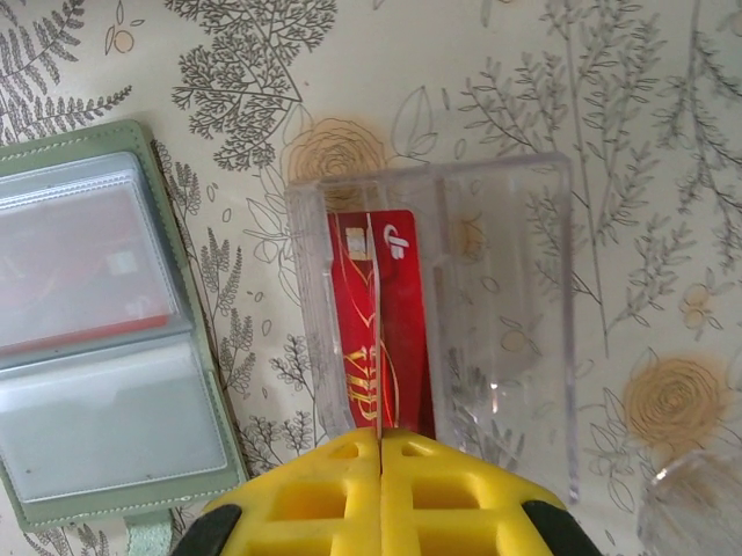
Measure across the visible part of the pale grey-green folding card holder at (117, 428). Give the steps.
Actual size ≈ 16.3 cm
Edge pixels: (42, 139), (132, 514)
Size in the image = sqrt((132 - 42)^2 + (514 - 139)^2) = 386 px
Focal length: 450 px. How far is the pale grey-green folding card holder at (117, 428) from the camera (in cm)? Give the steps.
Distance from the camera = focal length * actual size / size in the image = 450 * 16.3 / 386 = 19.0 cm
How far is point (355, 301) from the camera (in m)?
0.16
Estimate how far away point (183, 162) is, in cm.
17.3
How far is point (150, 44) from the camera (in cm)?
16.5
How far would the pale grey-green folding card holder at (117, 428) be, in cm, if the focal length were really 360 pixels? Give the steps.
Distance from the camera = focal length * actual size / size in the image = 360 * 16.3 / 386 = 15.2 cm
